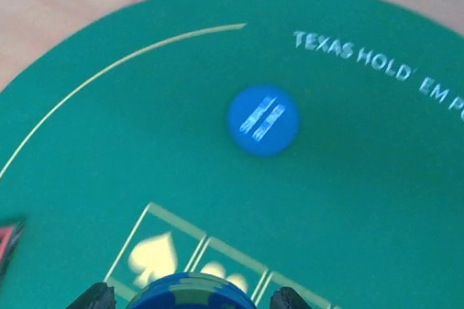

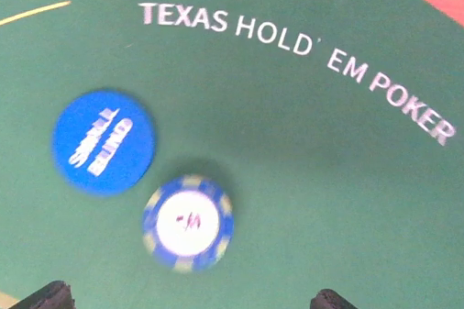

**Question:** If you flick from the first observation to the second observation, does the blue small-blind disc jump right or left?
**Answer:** left

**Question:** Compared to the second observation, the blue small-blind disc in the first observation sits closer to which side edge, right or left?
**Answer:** right

